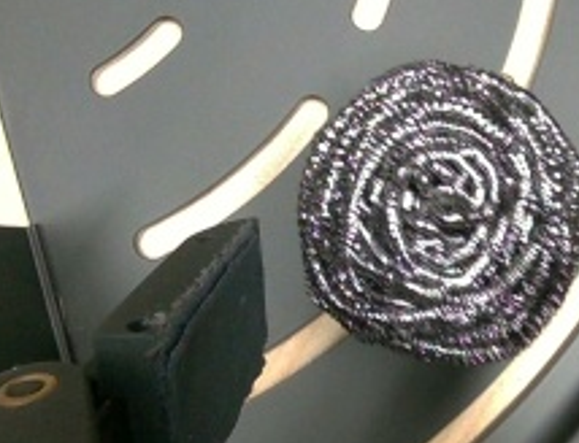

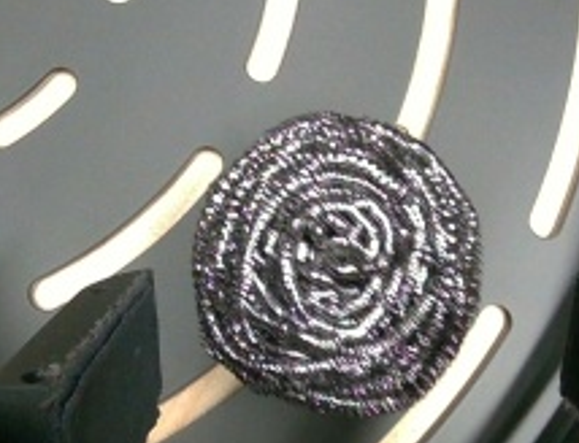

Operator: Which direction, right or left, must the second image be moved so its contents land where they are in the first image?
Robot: right
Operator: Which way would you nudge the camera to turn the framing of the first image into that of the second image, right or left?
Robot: right
